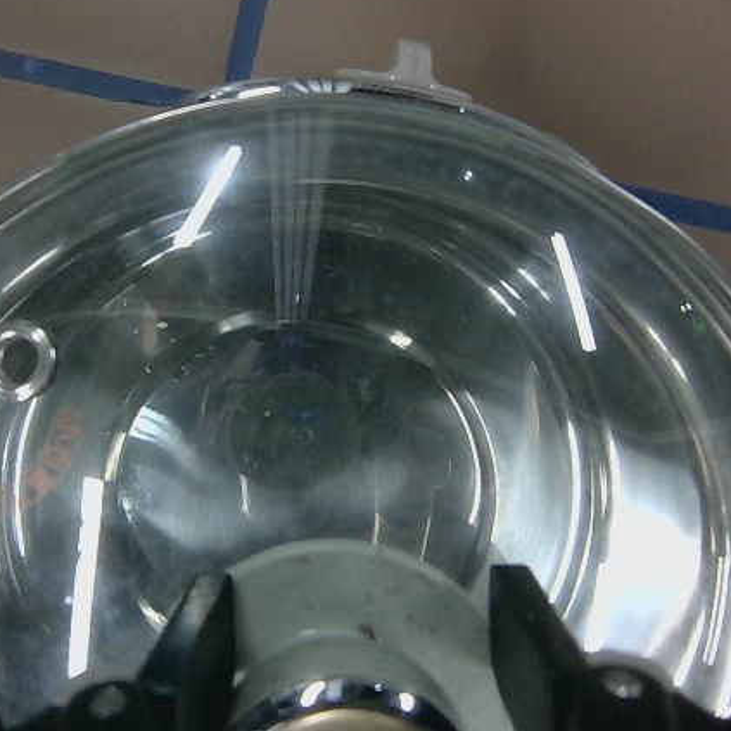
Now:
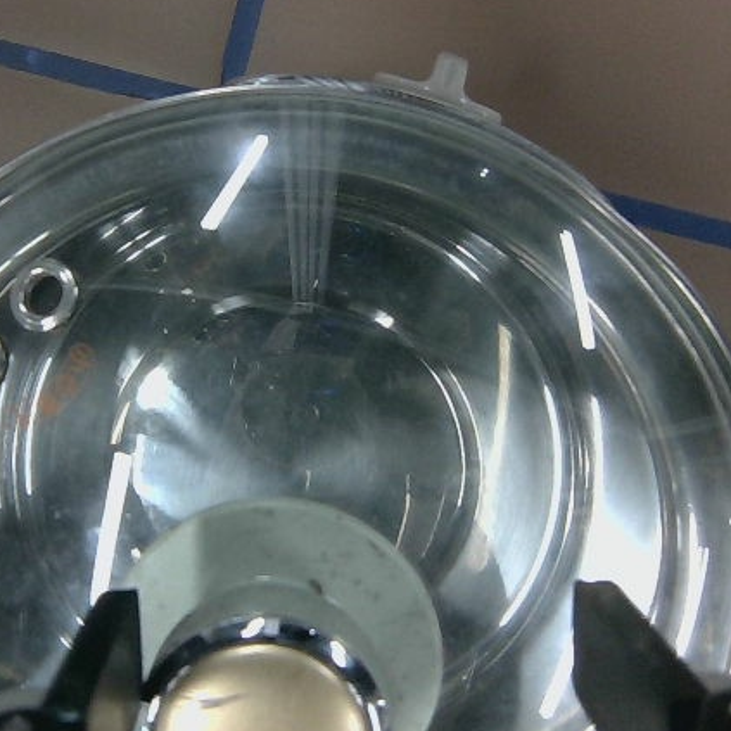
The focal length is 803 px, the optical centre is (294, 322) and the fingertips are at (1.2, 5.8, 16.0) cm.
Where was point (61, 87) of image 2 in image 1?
[61, 96]
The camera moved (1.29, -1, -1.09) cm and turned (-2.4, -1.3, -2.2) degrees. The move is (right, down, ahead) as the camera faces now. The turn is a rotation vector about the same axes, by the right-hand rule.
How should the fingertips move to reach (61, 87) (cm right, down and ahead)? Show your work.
Match in image 1: (61, 96)
Lens distortion: small
With the camera's turn undone = (61, 96) rotated by (2.4, 1.3, 2.2) degrees = (87, 52)
Shift in y = 52 - 87 = -35 px
Pixels from centre = 52 - 322 = -270 px
Depth = (focal length * move down - pixels from centre * move ahead) / shift = (803 * (-1) - (-270) * (-1.09)) / (-35) = (-803 - 294.3) / (-35) = -1097.3 / (-35) = 31.4 cm
Right of the camera = (x - centre x) * depth / focal length = (61 - 294) * 31.4 / 803 = -9.1 cm
Down from the camera = (y - centre y) * depth / focal length = (87 - 322) * 31.4 / 803 = -9.2 cm
From the fingertips = (right, down, depth) - fingertips = (-9.1, -9.2, 31.4) - (1.2, 5.8, 16.0) = (-10.3, -15.0, 15.4) cm
Between the fingers? no
